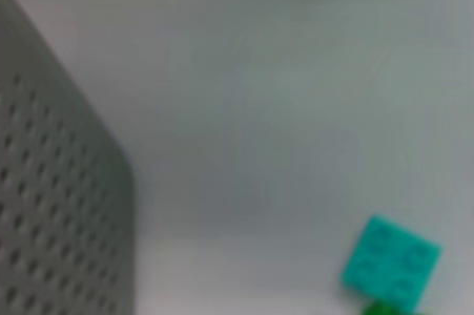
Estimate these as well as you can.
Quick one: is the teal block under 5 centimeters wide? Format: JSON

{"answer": true}

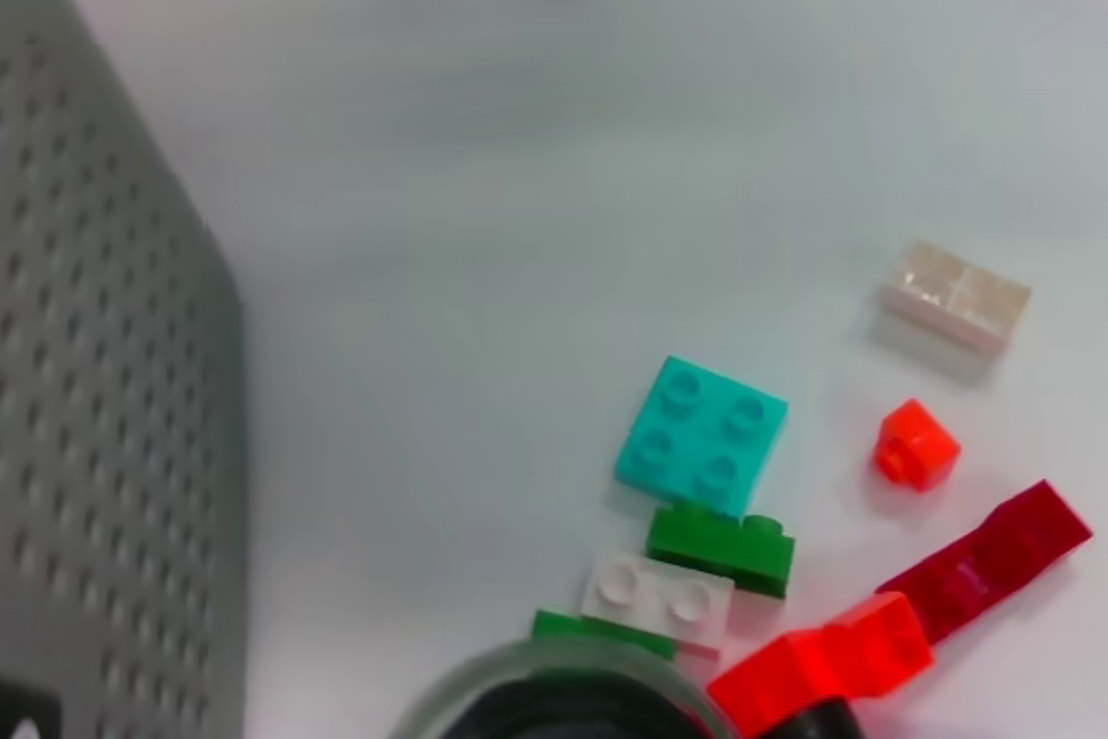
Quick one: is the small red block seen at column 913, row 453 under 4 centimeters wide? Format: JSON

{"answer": true}

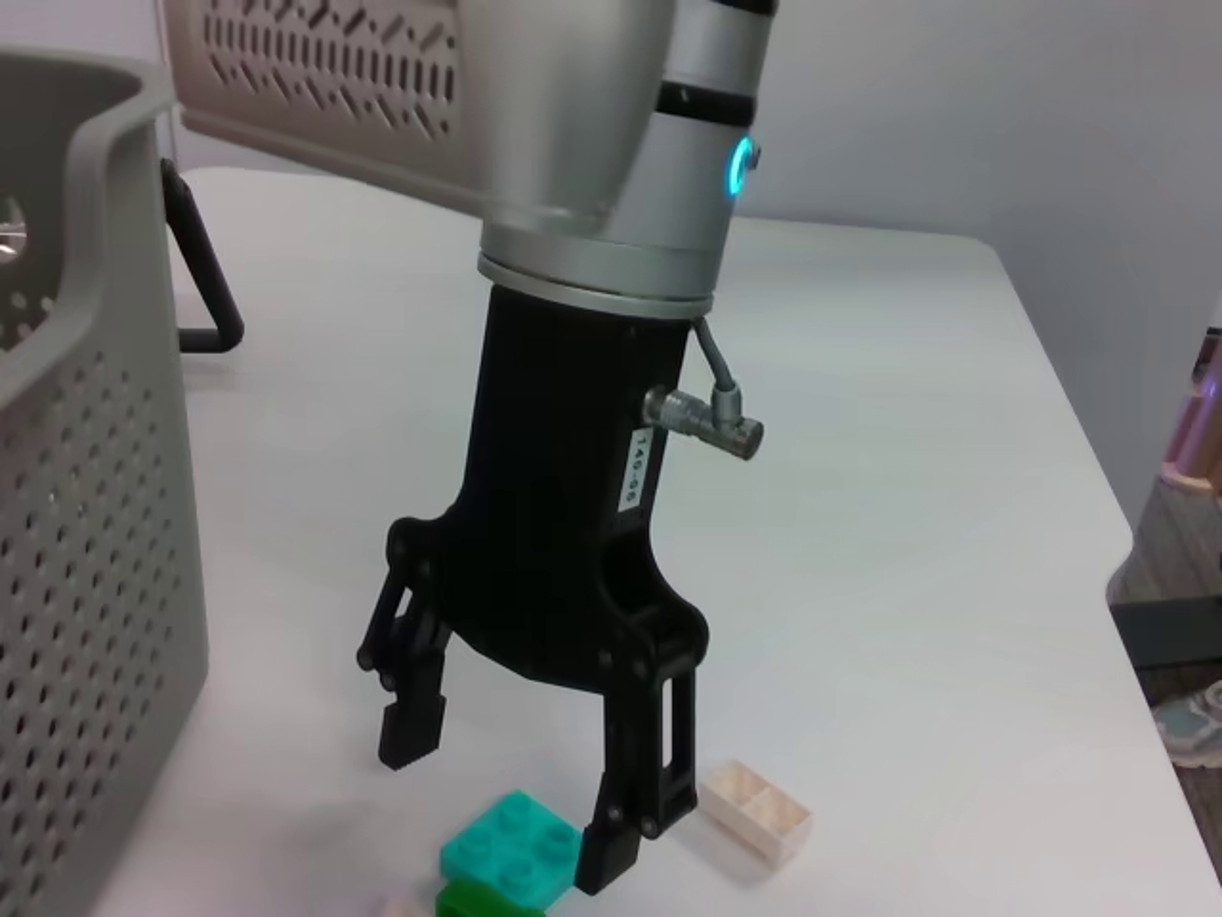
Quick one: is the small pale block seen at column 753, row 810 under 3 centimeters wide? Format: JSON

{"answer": true}

